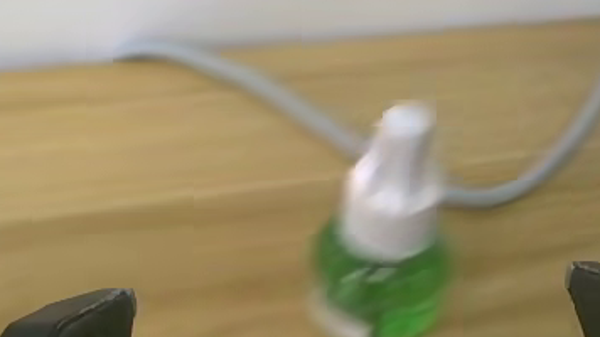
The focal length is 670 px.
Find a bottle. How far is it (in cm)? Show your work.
Location: (381, 265)
Edges: (324, 226), (439, 226)
Size in pixels = 439 - 324 = 115 px
Real size ≈ 3.2 cm
Distance from the camera = focal length * real size / size in pixels = 670 * 3.2 / 115 = 18.6 cm
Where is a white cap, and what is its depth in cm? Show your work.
Location: (393, 192)
Edges: (384, 259), (406, 102)
Size in pixels = sqrt((406 - 384)^2 + (259 - 102)^2) = 159 px
Real size ≈ 4.1 cm
Distance from the camera = focal length * real size / size in pixels = 670 * 4.1 / 159 = 17.3 cm
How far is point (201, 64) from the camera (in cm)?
30.6
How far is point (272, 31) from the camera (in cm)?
32.0
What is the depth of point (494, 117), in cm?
30.3
